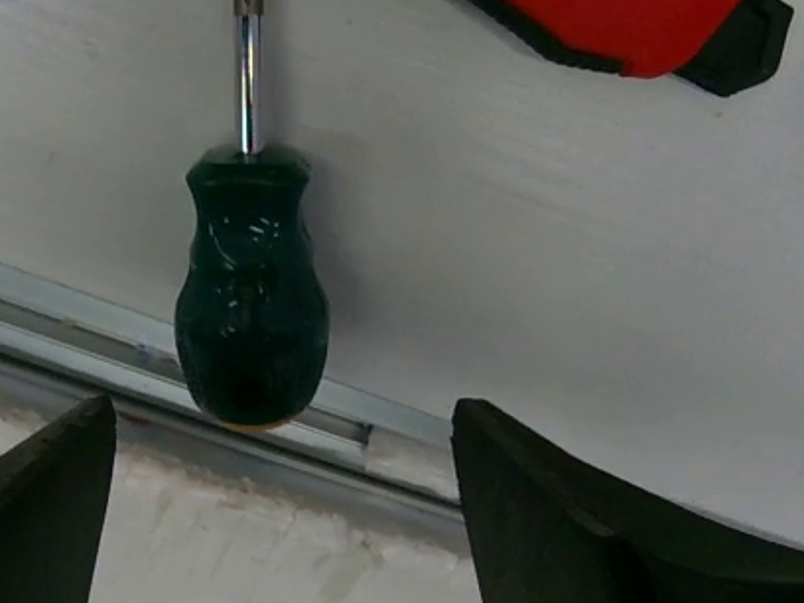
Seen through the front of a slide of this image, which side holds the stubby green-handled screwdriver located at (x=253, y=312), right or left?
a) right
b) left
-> b)
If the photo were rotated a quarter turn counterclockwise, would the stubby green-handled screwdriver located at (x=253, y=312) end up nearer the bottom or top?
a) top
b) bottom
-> b)
